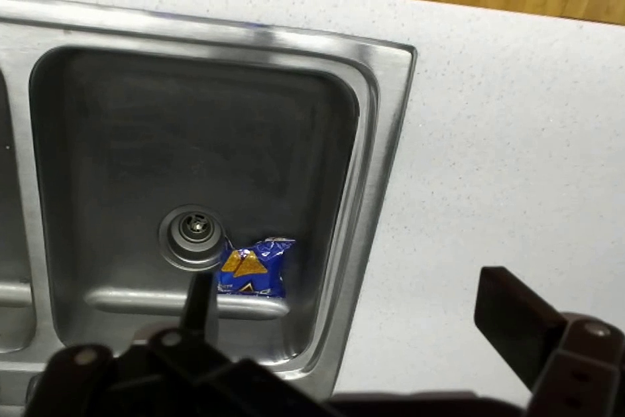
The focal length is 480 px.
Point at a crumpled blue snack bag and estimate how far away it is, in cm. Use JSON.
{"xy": [262, 276], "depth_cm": 71.2}
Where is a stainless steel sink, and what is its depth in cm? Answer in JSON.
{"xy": [18, 93], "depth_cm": 50.7}
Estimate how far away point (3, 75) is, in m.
0.499
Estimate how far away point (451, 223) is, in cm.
61.2
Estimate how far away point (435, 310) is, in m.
0.679
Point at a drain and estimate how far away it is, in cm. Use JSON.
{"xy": [191, 237], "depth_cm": 79.0}
